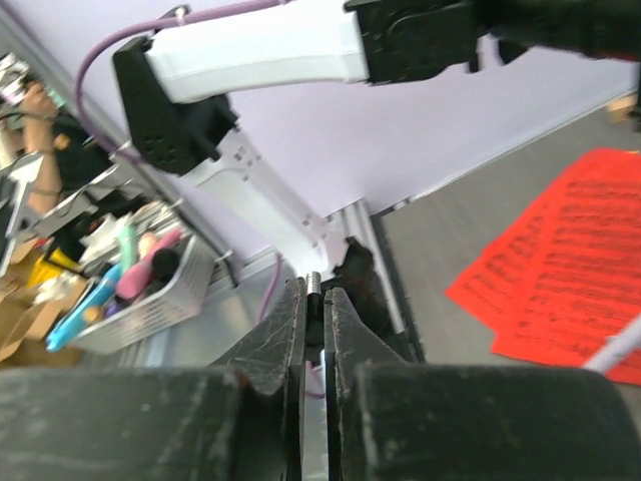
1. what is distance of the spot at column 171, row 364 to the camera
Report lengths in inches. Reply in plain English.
Seen from the camera, the spot at column 171, row 364 lies at a depth of 31.8 in.
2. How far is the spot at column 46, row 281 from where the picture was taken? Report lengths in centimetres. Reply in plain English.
From where the picture was taken, the spot at column 46, row 281 is about 292.4 cm away.
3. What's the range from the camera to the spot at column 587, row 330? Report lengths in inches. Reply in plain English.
The spot at column 587, row 330 has a depth from the camera of 18.0 in.
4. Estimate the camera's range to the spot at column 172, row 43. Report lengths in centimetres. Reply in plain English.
From where the picture was taken, the spot at column 172, row 43 is about 33.6 cm away.
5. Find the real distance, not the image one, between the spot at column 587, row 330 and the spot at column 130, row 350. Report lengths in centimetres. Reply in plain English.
The 3D distance between the spot at column 587, row 330 and the spot at column 130, row 350 comes to 84.3 cm.
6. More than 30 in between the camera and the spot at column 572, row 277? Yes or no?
No
